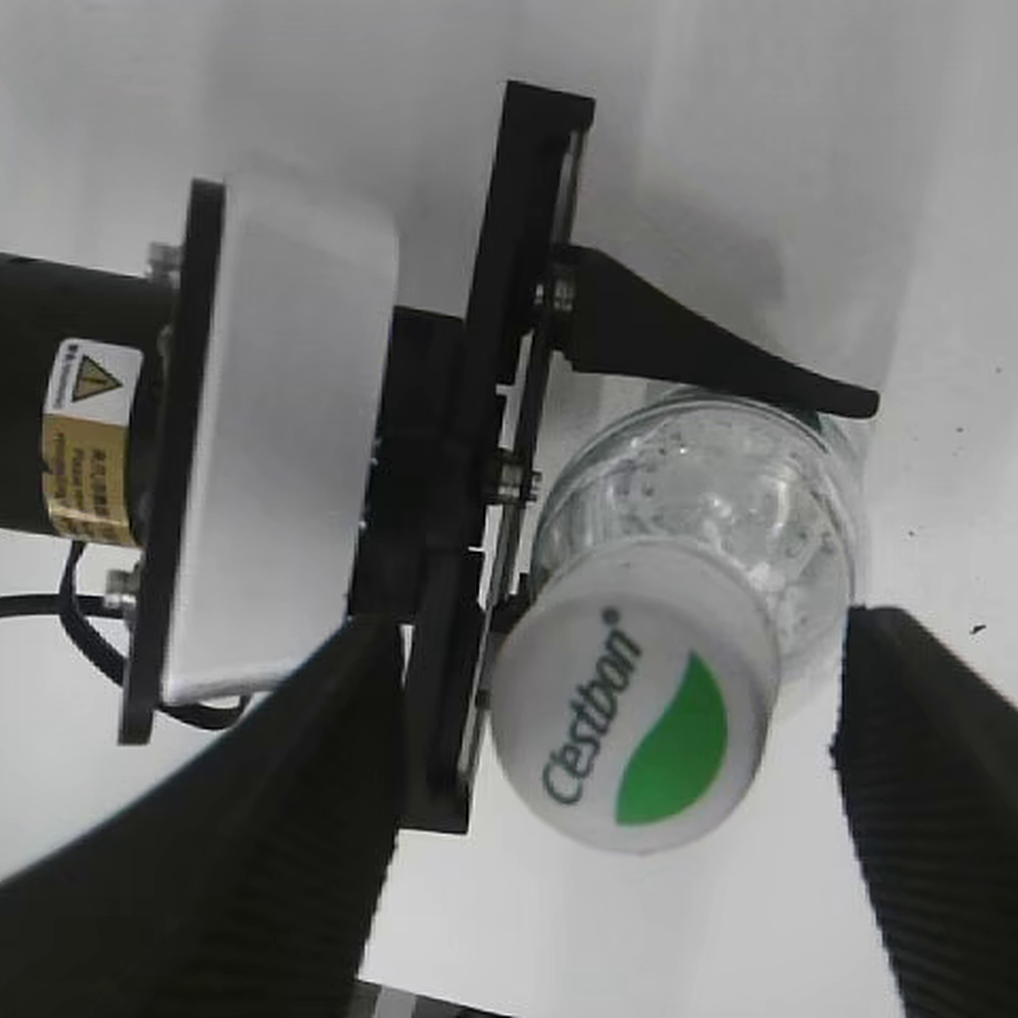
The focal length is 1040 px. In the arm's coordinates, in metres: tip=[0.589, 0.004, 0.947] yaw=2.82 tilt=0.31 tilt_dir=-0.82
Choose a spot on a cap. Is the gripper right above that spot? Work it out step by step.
Cap: at (635, 713)
Where the gripper would land: (625, 688)
Gap right in the image ≈ 0.003 m
Gap up in the image ≈ 0.003 m
Image right, in the arm's axes = (cos(yaw), sin(yaw)) = (cos(2.82), sin(2.82)) = (-0.949, 0.316)
Image up, in the arm's axes = (-sin(yaw), cos(yaw)) = (-0.316, -0.949)
Move = gap right × image right + gap up × image up = 0.003 × (-0.949, 0.316) + 0.003 × (-0.316, -0.949) = (-0.004, -0.002) m
Goal = tip + move = (0.589, 0.004) + (-0.004, -0.002) = (0.585, 0.002) m
Distance to move = √((-0.004)² + (-0.002)²) = 0.004 m
Lined up (within 0.02 m)? 0.004 < 0.02, so yes
